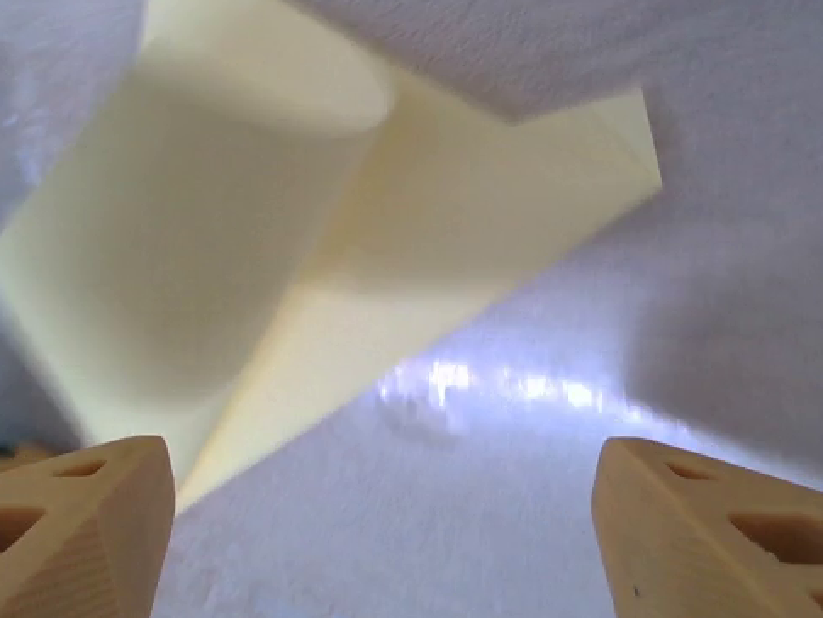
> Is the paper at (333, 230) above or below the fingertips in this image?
The paper at (333, 230) appears above the fingertips in the image.
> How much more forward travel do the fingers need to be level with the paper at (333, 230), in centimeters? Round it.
The paper at (333, 230): 3cm.
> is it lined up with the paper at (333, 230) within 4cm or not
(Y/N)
Y
